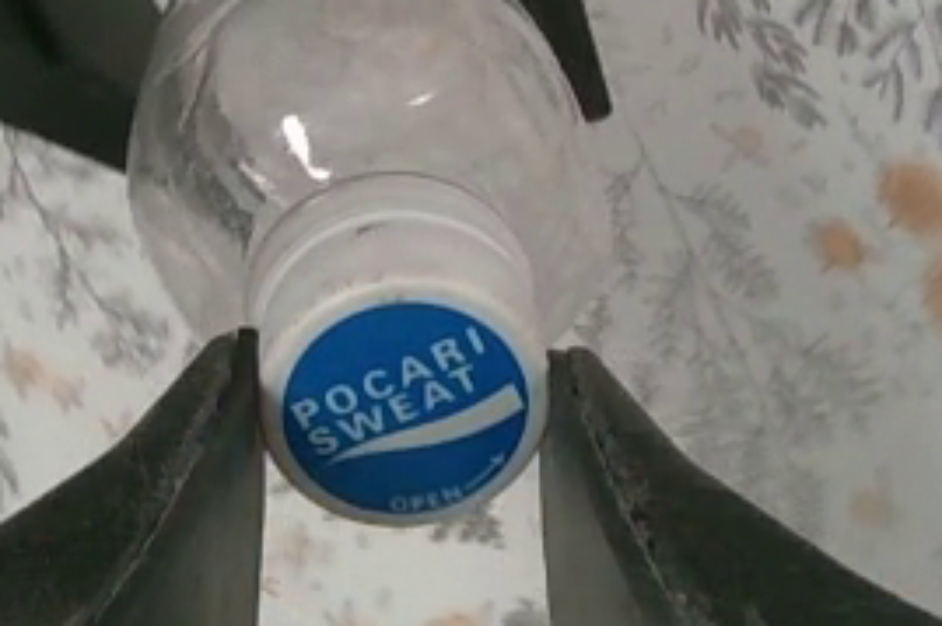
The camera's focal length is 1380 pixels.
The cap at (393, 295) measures 28 mm across.
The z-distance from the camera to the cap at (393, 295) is 138 mm.
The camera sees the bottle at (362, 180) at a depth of 161 mm.
